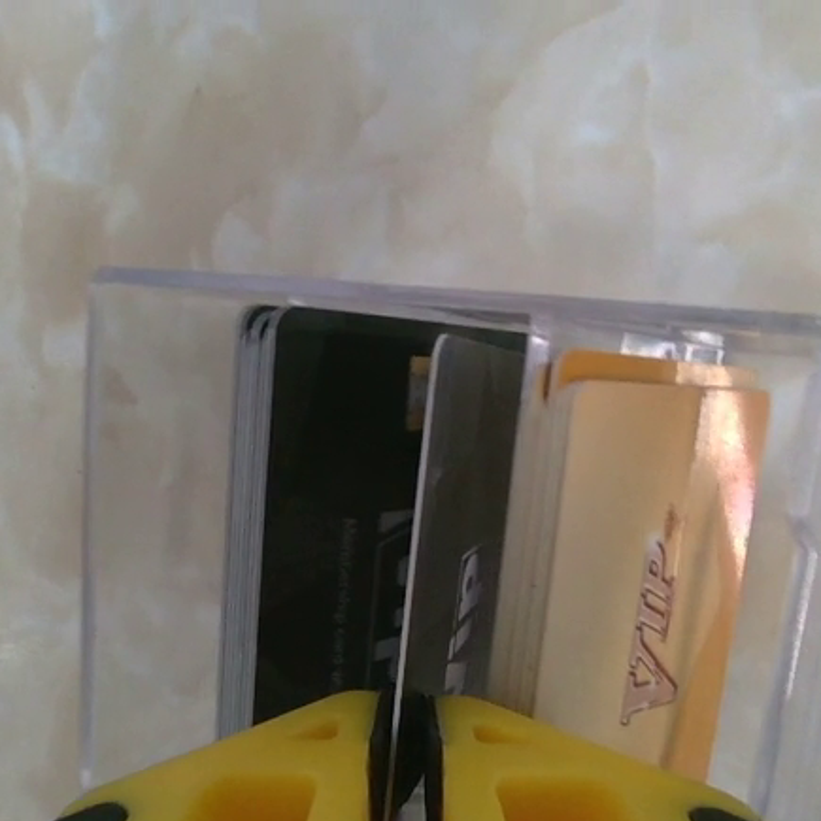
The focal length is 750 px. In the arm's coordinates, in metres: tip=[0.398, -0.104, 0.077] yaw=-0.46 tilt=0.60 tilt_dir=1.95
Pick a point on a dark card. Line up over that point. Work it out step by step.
Dark card: pixel (453, 529)
Going straight down, the gripper lands at: (409, 730)
Gap right in the picture ≈ 0.007 m
Gap up in the picture ≈ 0.027 m
Picture right, in the arm's axes = (cos(yaw), sin(yaw)) = (cos(-0.46), sin(-0.46)) = (0.896, -0.444)
Picture up, in the arm's axes = (-sin(yaw), cos(yaw)) = (0.444, 0.896)
Move = gap right × picture right + gap up × picture up = 0.007 × (0.896, -0.444) + 0.027 × (0.444, 0.896) = (0.018, 0.021) m
Goal = tip + move = (0.398, -0.104) + (0.018, 0.021) = (0.416, -0.083) m
Length of the move = √(0.018² + 0.021²) = 0.028 m
Already lined up (within 0.02 m)? 0.028 ≥ 0.02, so no
